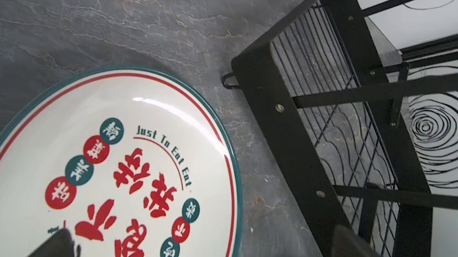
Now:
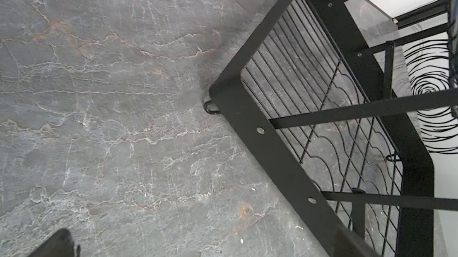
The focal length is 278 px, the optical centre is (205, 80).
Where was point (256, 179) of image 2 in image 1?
[269, 171]
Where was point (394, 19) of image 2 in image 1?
[399, 51]
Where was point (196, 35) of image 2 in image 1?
[226, 18]
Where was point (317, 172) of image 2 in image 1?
hidden
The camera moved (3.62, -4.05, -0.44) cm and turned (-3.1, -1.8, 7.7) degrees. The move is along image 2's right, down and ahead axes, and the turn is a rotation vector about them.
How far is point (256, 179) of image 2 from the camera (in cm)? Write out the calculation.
In image 1: (269, 171)
Lens distortion: small, but non-square pixels can throw off triangulation
Depth ≈ 33.1 cm
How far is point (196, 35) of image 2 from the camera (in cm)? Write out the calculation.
In image 1: (226, 18)
Lens distortion: small
Corrected for the turn = (226, 18) rotated by (3.1, 1.8, -7.7) degrees = (225, -1)
Disparity in y = -1 - 35 = -36 px
Pixels from centre = -1 - 80 = -81 px
Depth = (focal length · move down - pixels from centre · move ahead) / disparity = (278 · (-4.05) - (-81) · (-0.44)) / (-36) = (-1125.9 - 35.64) / (-36) = -1161.54 / (-36) = 32.3 cm
